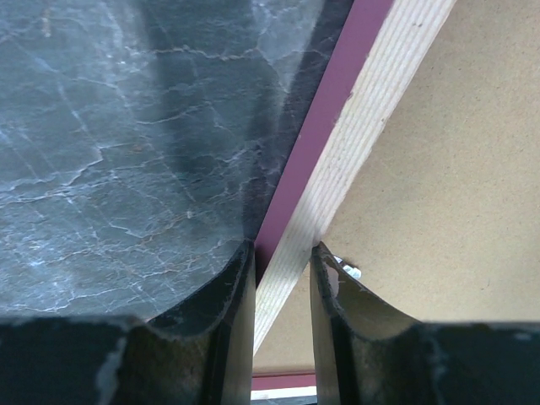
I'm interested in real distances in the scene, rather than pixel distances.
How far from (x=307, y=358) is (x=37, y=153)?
18.1 centimetres

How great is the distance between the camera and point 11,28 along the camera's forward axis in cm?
9.0

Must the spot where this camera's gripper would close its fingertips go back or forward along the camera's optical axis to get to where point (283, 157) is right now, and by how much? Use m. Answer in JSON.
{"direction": "back", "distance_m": 0.021}

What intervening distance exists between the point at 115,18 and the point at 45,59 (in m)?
0.022

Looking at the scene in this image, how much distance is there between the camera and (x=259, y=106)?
0.373ft

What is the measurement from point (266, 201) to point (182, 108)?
4.8cm

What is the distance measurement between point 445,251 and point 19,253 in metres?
0.184

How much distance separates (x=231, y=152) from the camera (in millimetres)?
123

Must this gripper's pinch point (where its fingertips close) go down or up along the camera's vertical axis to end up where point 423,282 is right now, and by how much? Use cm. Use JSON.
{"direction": "down", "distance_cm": 2.4}

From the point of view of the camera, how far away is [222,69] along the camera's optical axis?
0.104 m

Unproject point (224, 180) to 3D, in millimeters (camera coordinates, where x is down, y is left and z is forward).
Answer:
(-8, 16, 131)

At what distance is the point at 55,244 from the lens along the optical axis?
0.139 metres

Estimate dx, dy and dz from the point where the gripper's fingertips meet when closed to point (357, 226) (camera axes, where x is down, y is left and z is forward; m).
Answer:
(-0.009, -0.031, 0.003)

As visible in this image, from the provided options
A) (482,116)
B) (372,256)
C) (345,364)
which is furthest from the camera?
(372,256)

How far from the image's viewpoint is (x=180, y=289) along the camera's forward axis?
0.170 metres

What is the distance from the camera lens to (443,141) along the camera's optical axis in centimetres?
12.9

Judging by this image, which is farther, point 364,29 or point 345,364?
point 364,29

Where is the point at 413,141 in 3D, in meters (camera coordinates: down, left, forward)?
(-0.022, -0.051, 0.127)

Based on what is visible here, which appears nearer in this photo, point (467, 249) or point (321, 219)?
point (321, 219)

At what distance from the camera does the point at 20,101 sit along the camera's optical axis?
0.334 feet

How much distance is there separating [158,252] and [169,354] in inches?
4.36

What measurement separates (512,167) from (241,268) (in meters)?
0.120

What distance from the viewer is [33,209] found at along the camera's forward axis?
0.126m

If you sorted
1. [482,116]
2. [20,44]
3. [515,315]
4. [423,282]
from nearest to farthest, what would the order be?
[20,44] → [482,116] → [423,282] → [515,315]

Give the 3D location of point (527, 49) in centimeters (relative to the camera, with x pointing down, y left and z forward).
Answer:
(-4.8, -8.1, 11.0)

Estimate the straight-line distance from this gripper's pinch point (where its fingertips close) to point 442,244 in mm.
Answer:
81

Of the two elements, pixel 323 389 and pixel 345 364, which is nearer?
pixel 345 364
